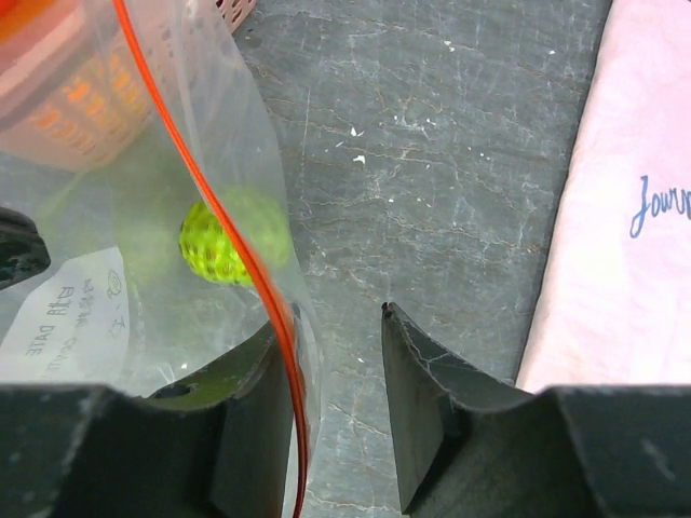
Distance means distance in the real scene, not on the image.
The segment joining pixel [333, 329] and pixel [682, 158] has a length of 374 mm.
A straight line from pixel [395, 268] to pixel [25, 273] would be 297 mm long.
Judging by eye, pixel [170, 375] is 344 mm from the camera.
